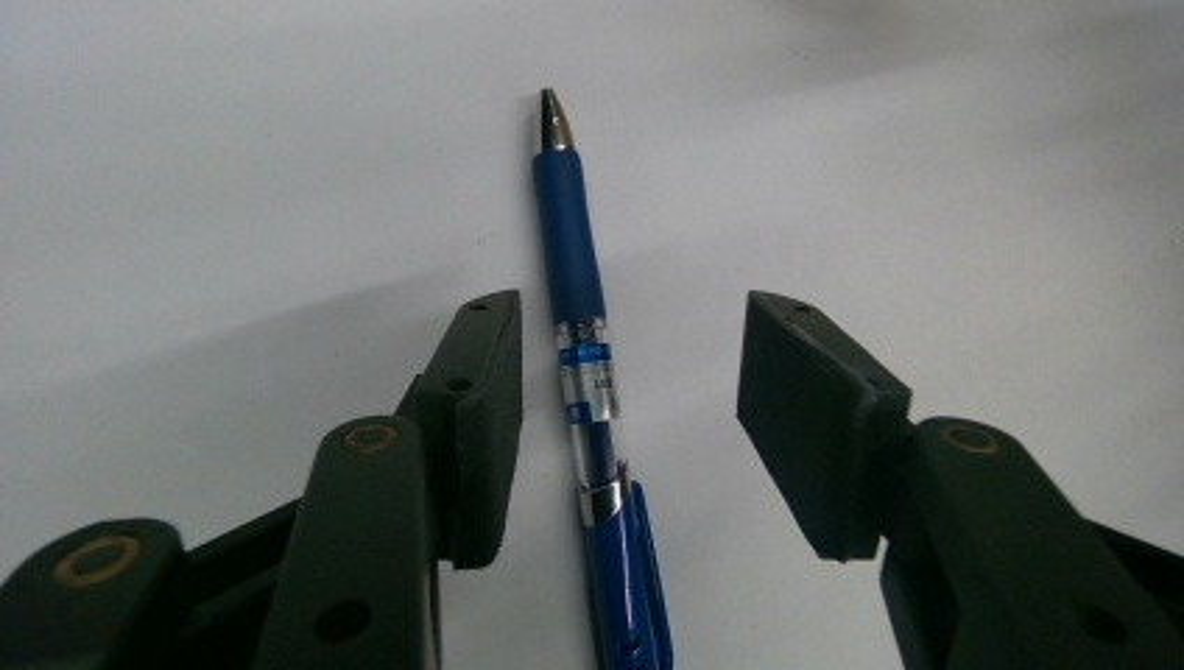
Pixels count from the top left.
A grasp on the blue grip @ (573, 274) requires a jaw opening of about 1.1 cm.
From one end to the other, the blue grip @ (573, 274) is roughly 3.7 cm.
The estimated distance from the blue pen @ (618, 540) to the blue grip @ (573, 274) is 5.8 cm.
